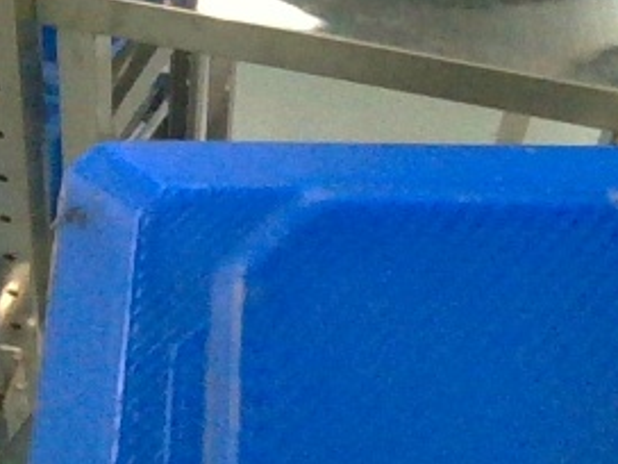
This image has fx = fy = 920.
**Question:** the surface at (528,28) vs the surface at (3,319), which is further away
**Answer:** The surface at (3,319), I'd say.

**Question:** Can you tell if the surface at (462,71) is more than 400 millimeters away from the camera? Yes or no?
**Answer:** yes

**Question:** I'd like to know which is nearer the camera: the surface at (285,280) or the surface at (321,37).
**Answer:** The nearer one is the surface at (285,280).

**Question:** Estimate, in the real 3D scene, the distance from the surface at (3,319) to the surface at (462,71). Measure in mm.
**Answer:** Best guess: 546 millimeters.

**Question:** Tell me how far into the scene the surface at (1,126) sits, measured from the camera. Measure in mm.
**Answer:** 803 millimeters from the camera.

**Question:** need distance the surface at (1,126) to the surface at (585,64)
Measure in mm.
**Answer:** I'd say 505 millimeters.

**Question:** Estimate the distance from the camera to the surface at (585,64). Measure in mm.
**Answer:** It's 754 millimeters away.

